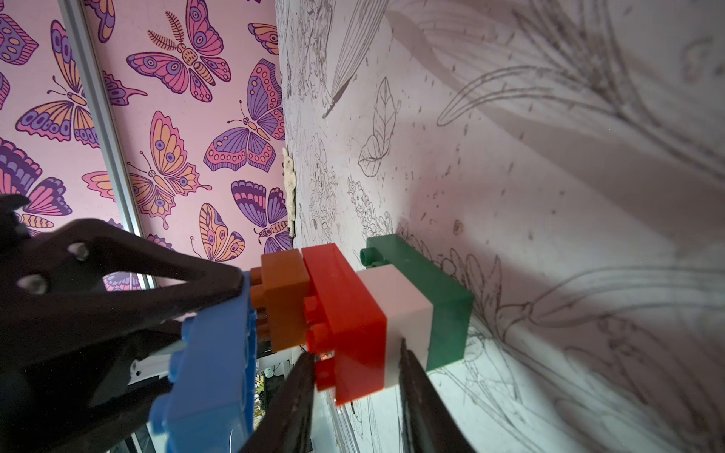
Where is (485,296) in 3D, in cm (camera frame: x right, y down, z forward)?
(4.8, 2.6, 9.5)

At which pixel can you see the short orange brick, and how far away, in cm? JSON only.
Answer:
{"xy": [284, 301], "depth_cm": 10.8}

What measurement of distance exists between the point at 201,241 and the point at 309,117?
1.831 ft

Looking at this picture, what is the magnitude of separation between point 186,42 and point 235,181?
30.9 cm

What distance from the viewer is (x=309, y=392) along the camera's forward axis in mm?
81

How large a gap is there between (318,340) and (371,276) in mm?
36

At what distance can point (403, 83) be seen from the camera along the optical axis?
0.428 ft

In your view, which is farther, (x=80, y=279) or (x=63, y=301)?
(x=80, y=279)

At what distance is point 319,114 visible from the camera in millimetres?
296

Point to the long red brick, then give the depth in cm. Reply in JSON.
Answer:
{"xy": [344, 310], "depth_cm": 9.2}

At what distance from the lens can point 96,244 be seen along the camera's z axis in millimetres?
111

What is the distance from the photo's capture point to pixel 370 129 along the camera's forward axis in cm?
17.4

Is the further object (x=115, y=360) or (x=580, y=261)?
(x=115, y=360)

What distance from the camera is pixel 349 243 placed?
0.243m

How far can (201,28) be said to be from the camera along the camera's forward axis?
1.919 feet

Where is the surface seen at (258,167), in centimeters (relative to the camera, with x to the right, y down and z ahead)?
(-27.5, -14.3, 71.8)

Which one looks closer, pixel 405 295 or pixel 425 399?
pixel 425 399

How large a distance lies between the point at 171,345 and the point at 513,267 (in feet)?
0.549

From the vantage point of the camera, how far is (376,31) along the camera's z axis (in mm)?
151
